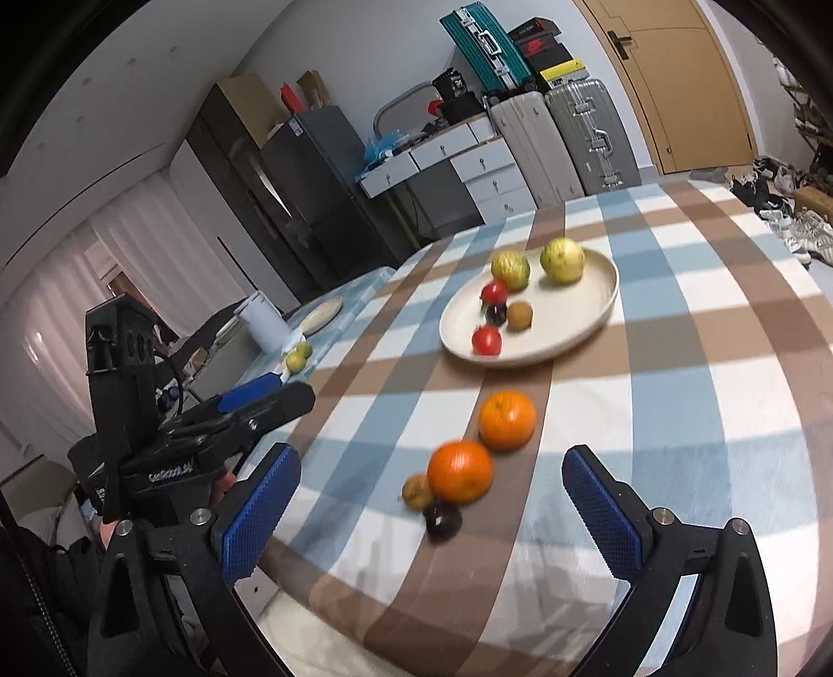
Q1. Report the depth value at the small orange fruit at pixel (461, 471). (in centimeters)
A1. ~18.5 centimeters.

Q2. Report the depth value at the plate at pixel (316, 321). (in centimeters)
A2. ~102.4 centimeters.

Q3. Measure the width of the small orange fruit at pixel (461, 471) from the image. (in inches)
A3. ~1.6 inches.

